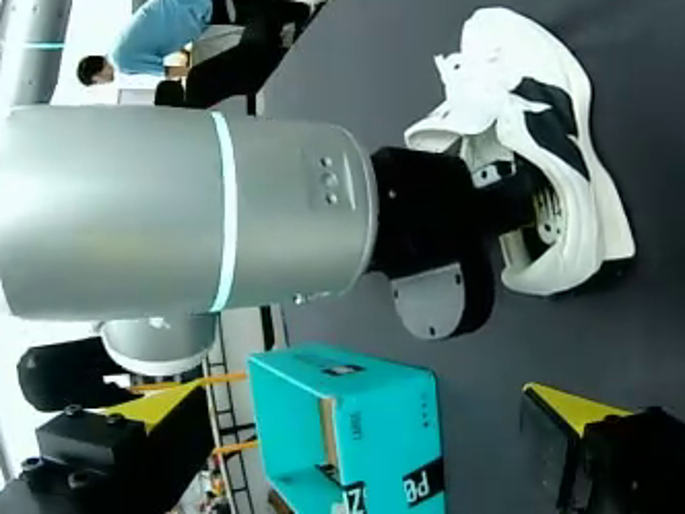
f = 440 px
* **farther item, the surface at (318, 131) vs the surface at (683, 89):** the surface at (683, 89)
* **point-to-point distance the surface at (75, 374)–the surface at (291, 409):** 159.4 cm
* **the surface at (345, 374) depth from viewpoint:** 61.9 cm
* **distance from camera to the surface at (502, 122):** 30.8 cm
